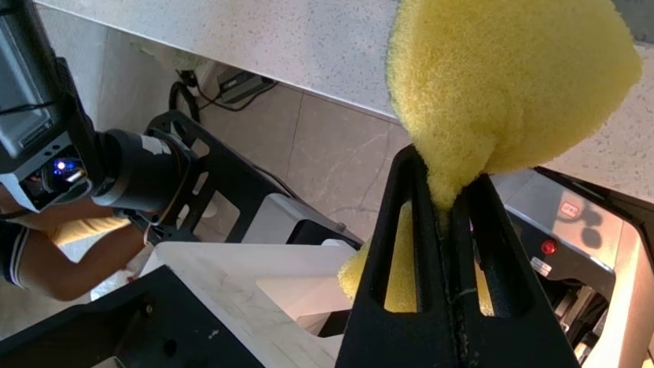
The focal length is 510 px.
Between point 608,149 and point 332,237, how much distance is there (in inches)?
11.13

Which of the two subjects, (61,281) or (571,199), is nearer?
(571,199)

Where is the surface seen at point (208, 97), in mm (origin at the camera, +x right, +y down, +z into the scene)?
(-432, -320, 1949)

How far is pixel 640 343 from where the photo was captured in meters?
0.87

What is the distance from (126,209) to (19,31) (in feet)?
0.93

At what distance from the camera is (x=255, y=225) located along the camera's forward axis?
56.5 centimetres

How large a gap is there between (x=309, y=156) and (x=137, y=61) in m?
0.98

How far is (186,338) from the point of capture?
0.26 m

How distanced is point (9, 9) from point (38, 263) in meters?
1.65

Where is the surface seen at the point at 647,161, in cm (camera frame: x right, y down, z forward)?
(21.9, -1.5, 32.3)

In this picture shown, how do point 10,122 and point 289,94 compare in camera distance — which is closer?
point 10,122

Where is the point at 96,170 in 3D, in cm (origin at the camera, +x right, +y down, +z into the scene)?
(-23.0, -1.4, 54.1)

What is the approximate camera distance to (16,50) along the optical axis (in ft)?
1.44

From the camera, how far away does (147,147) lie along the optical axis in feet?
1.98

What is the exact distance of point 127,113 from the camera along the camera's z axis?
2252 millimetres

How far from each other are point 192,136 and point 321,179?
99.7cm

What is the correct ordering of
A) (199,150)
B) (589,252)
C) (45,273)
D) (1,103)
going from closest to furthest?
(1,103), (199,150), (589,252), (45,273)

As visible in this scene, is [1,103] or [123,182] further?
[123,182]

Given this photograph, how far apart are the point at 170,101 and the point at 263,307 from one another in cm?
187.0

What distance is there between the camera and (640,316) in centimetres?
86.2

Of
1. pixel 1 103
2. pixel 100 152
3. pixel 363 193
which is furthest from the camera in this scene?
pixel 363 193

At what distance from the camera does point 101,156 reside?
21.68 inches

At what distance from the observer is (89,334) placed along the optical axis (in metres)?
0.26
